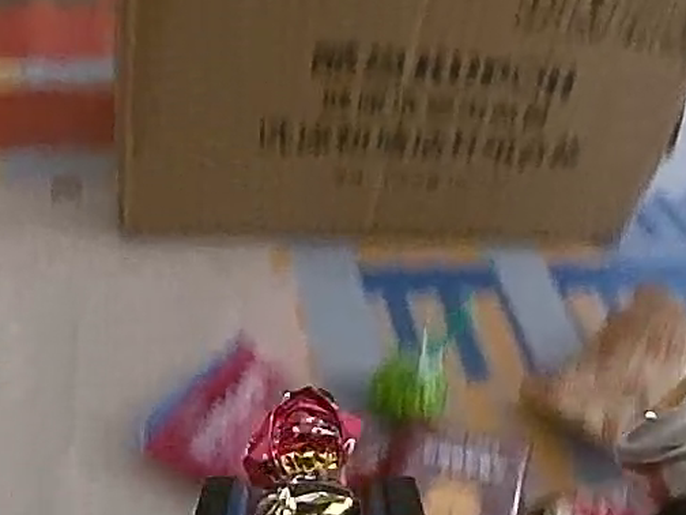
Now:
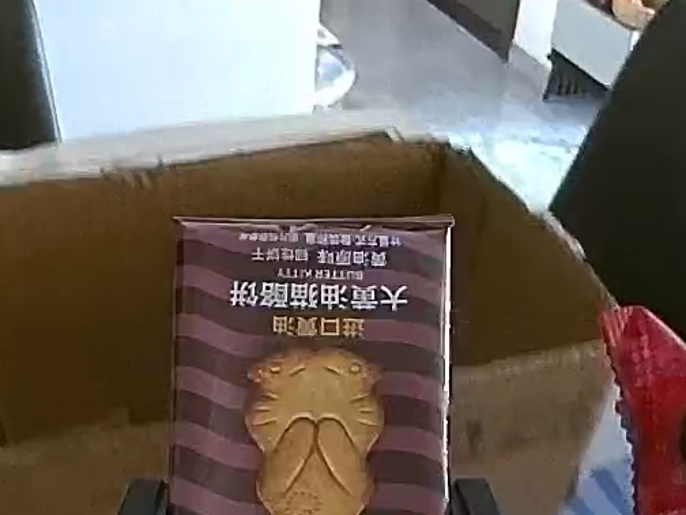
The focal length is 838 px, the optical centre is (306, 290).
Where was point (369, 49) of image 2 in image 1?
out of view
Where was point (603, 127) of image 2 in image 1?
out of view
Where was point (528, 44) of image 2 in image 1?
out of view
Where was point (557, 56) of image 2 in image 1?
out of view
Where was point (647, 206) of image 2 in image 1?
out of view
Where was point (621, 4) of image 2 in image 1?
out of view
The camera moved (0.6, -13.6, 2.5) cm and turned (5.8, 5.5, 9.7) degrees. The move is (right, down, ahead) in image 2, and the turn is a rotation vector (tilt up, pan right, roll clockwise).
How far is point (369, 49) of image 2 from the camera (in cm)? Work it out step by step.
Match in image 1: out of view, so can't triangulate
Depth ≈ 288.1 cm
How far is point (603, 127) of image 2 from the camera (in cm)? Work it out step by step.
Match in image 1: out of view, so can't triangulate
Depth ≈ 85.9 cm
